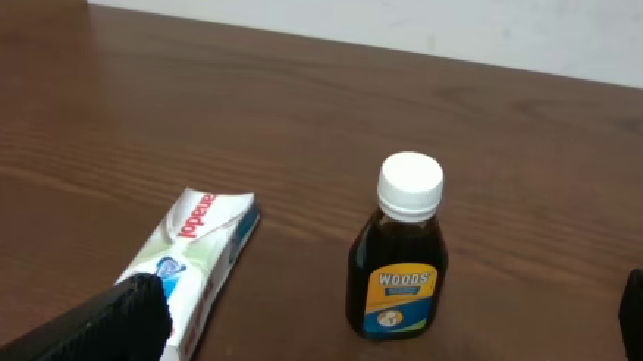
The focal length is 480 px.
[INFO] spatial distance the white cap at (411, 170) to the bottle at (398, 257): 0.045 m.
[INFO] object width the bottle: 0.047 m.
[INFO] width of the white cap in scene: 0.028 m.
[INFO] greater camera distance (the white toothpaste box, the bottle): The white toothpaste box.
